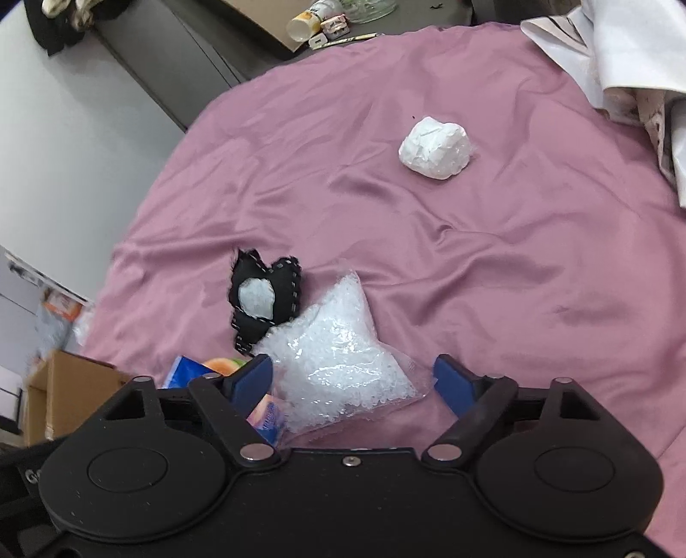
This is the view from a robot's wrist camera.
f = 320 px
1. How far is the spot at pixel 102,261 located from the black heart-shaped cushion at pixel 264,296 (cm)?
132.2cm.
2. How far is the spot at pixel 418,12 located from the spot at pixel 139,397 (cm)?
68.1cm.
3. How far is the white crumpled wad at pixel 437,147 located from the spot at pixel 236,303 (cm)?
16.3cm.
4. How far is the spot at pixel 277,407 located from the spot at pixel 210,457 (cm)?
9.5cm.
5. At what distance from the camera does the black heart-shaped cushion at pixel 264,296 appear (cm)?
18.9cm.
